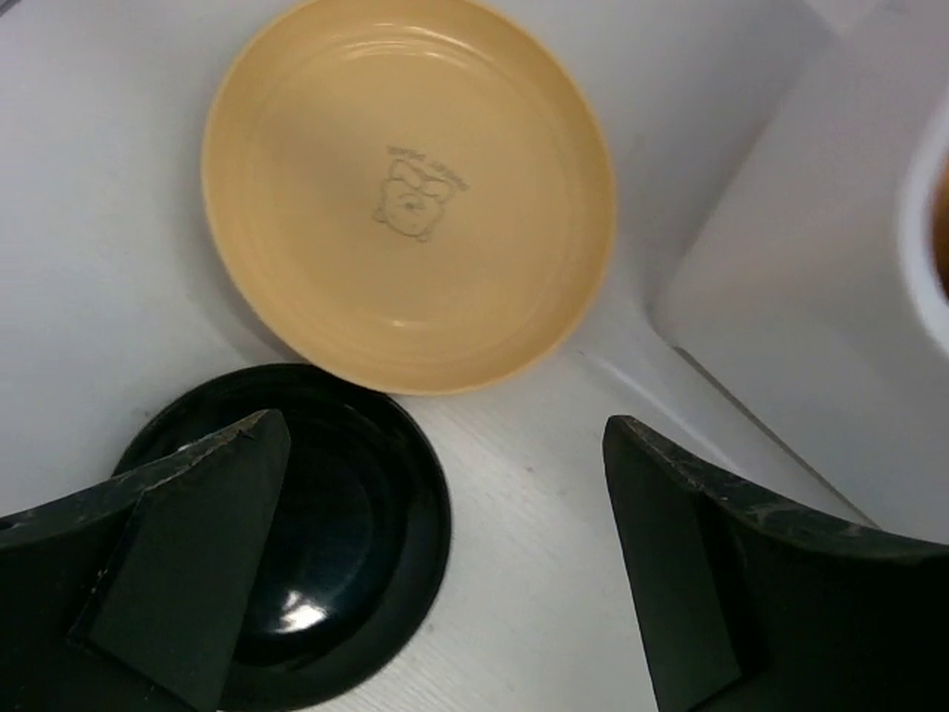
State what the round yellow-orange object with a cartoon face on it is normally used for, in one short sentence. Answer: It is normally used for serving food.
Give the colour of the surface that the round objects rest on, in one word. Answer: White
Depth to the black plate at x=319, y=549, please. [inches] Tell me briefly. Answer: In camera coordinates, the black plate at x=319, y=549 has a depth of 10.4 inches.
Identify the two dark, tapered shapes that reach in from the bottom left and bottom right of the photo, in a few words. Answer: The gripper's fingers
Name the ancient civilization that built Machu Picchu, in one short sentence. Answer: Machu Picchu was built by the Inca.
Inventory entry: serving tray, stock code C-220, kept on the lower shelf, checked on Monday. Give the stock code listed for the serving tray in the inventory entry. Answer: Stock code C-220
